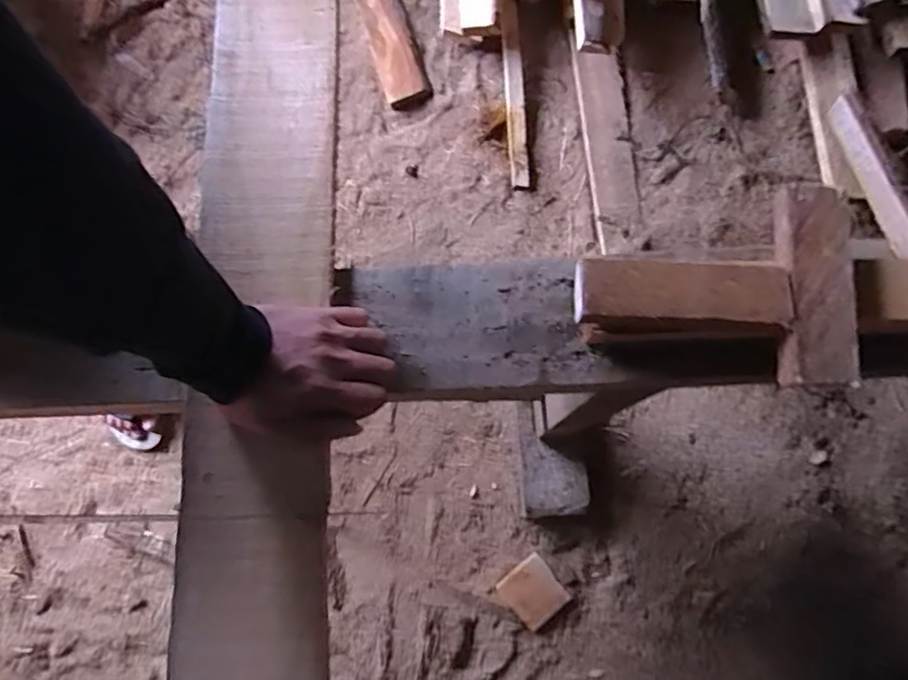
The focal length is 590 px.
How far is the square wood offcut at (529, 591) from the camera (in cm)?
108.9
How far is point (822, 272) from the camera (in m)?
0.393
